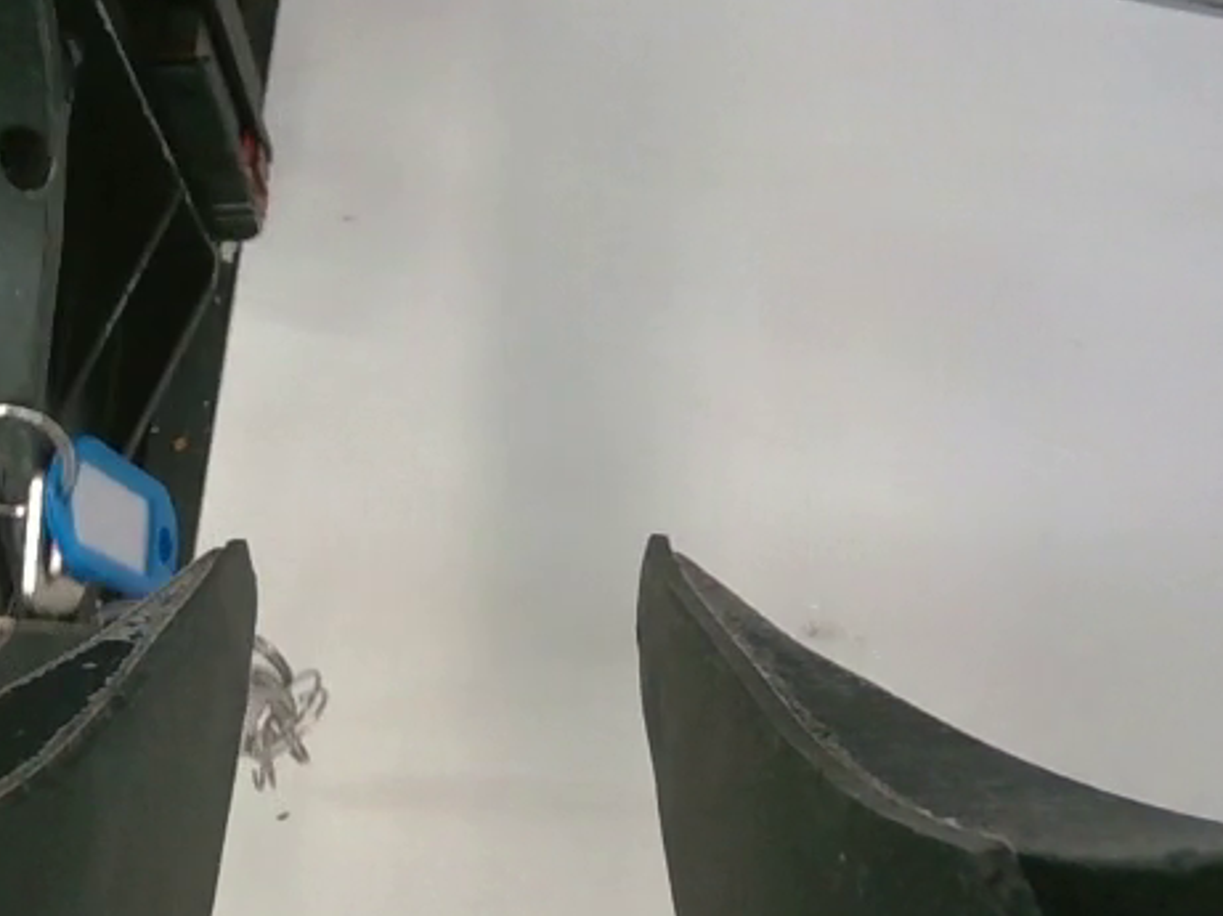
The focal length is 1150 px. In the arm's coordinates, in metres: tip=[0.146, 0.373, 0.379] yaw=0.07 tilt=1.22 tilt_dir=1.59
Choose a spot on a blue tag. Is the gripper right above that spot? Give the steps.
Blue tag: pixel (112, 524)
Going straight down, the gripper lands at: (315, 753)
Error right in the picture ~ -0.049 m
Error up in the picture ~ 0.017 m
Picture right, in the arm's axes = (cos(yaw), sin(yaw)) = (cos(0.07), sin(0.07)) = (0.998, 0.070)
Picture up, in the arm's axes = (-sin(yaw), cos(yaw)) = (-0.070, 0.998)
Move = error right * picture right + error up * picture up = -0.049 * (0.998, 0.070) + 0.017 * (-0.070, 0.998) = (-0.050, 0.014) m
Goal = tip + move = (0.146, 0.373) + (-0.050, 0.014) = (0.096, 0.387) m
Length of the move = sqrt((-0.050)**2 + 0.014**2) = 0.052 m
Lined up (within 0.02 m)? 0.052 >= 0.02, so no
